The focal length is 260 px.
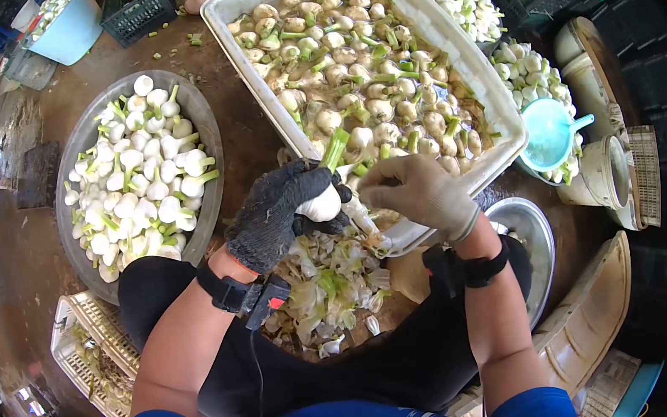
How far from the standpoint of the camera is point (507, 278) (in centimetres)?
24.1

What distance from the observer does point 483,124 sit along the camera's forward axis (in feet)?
1.832

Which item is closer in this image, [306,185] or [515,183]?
[306,185]

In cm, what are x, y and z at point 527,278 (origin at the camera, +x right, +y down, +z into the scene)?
(29.1, 9.8, 29.5)

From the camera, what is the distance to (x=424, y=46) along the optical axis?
56.2cm

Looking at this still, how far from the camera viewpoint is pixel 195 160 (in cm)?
50.8

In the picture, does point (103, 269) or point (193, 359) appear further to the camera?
point (103, 269)

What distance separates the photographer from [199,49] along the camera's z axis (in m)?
0.745

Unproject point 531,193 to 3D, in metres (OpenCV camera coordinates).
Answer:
(0.863, -0.084, 0.881)

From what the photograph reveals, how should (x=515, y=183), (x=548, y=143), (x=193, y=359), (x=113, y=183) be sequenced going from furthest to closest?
(x=515, y=183), (x=548, y=143), (x=113, y=183), (x=193, y=359)

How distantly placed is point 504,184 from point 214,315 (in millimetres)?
1055

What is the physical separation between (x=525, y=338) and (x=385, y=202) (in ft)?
0.817

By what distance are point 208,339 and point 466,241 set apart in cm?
30.0

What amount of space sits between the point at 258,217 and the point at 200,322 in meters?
0.130

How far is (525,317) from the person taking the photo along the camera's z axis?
23.2 centimetres

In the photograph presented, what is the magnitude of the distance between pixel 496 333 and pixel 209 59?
3.513ft

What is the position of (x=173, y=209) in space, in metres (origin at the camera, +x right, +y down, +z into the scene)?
(-0.363, -0.003, 0.511)

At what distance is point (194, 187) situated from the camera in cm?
53.9

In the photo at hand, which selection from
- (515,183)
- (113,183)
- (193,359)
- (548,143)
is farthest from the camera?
(515,183)

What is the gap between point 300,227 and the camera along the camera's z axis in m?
0.295

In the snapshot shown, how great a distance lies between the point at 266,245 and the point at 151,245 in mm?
471

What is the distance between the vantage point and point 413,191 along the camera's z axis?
266 millimetres

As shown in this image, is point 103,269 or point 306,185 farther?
point 103,269
